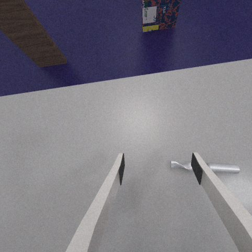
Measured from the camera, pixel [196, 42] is 1.30m away.
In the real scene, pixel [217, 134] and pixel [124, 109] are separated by 0.13m, point to point.
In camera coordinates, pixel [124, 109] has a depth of 0.21m.
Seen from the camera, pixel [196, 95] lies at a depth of 0.20m.
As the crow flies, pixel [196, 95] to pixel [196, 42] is 1.41m.
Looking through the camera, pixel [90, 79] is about 1.32m away.
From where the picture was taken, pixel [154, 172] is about 0.18m away.
